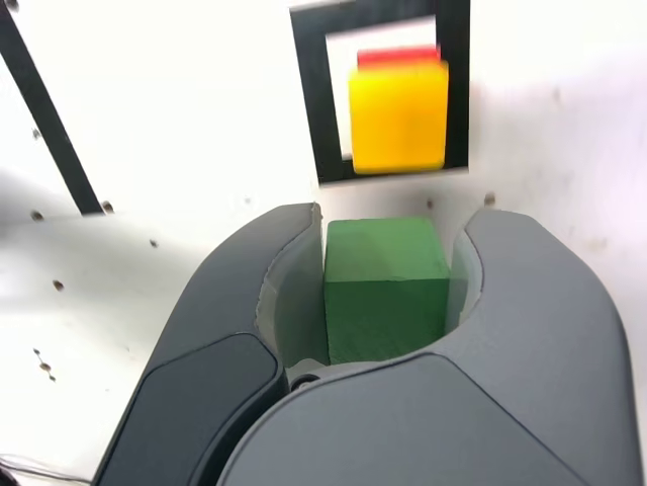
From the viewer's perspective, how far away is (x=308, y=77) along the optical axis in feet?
0.78

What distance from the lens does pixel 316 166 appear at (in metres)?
0.26

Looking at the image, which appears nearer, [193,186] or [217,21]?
[217,21]

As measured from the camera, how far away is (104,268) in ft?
1.08

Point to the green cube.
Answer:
(387, 288)

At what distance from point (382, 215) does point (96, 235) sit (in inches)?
8.86

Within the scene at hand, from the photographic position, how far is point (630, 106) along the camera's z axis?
0.736 feet

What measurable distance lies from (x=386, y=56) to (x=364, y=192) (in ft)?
0.30

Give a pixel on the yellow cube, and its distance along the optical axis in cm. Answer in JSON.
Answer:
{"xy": [397, 115], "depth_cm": 17.2}

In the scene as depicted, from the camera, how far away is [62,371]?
400 mm

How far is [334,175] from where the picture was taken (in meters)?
0.27

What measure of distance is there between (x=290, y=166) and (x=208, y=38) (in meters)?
0.09

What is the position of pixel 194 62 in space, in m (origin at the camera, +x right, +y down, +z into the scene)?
(-0.077, -0.111, 0.240)

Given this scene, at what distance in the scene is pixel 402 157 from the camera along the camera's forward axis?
0.18 metres

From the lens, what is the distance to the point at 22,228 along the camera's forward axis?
31.8 cm

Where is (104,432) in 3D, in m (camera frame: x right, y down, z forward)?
(-0.245, 0.214, 0.444)

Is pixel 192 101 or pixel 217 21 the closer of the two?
pixel 217 21

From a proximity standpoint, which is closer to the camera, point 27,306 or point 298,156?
point 298,156

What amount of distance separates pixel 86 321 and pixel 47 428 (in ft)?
0.65
